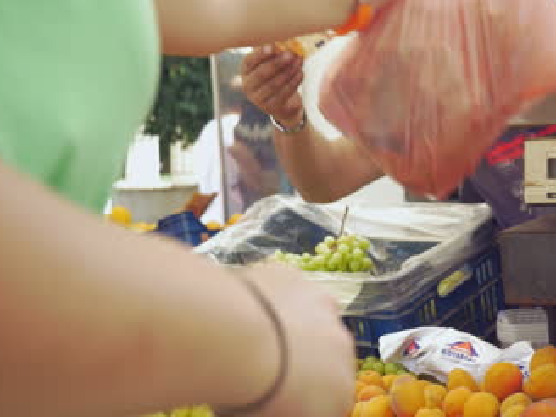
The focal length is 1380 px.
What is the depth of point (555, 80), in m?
1.978
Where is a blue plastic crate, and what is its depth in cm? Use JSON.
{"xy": [441, 305], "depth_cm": 303.6}
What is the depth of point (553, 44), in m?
1.989
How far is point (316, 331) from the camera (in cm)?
149.4
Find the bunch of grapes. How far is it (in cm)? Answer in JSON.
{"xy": [333, 255], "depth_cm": 326.1}
